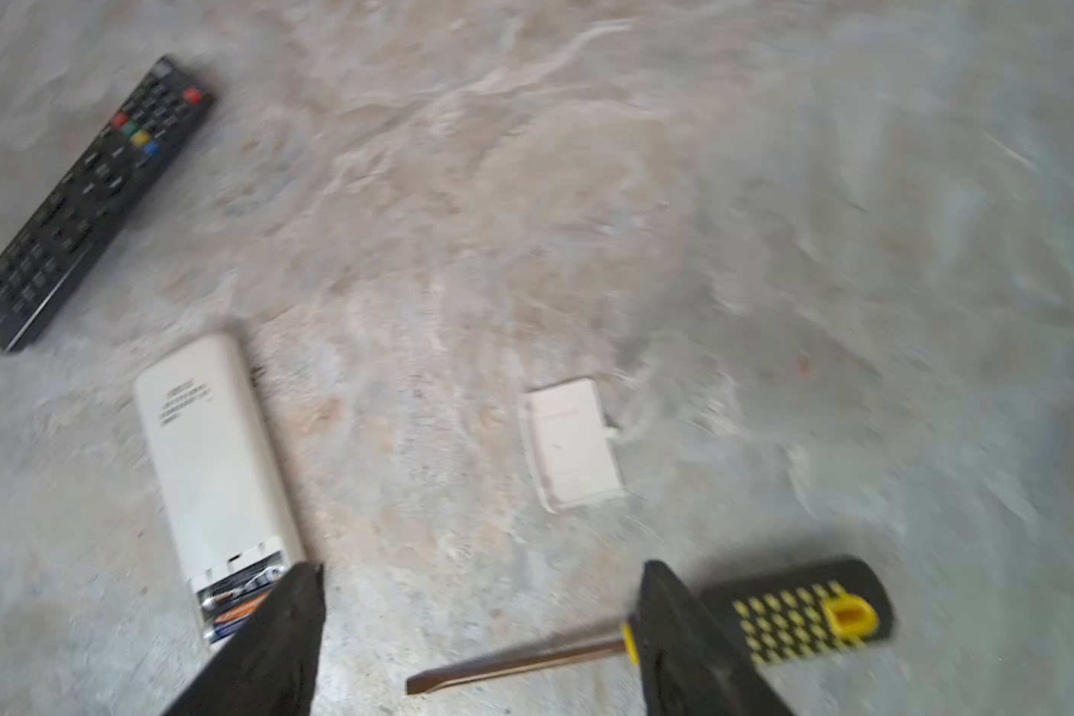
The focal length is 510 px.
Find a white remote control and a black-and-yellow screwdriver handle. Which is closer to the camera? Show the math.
White remote control: pixel (238, 543), depth ~ 23.4 cm
Black-and-yellow screwdriver handle: pixel (820, 610), depth ~ 18.5 cm
Depths: 18.5 < 23.4
Answer: black-and-yellow screwdriver handle
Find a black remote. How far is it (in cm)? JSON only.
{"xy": [15, 299], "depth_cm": 28.1}
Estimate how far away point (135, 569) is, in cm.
25.9
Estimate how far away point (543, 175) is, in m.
0.262
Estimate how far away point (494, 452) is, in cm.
24.0
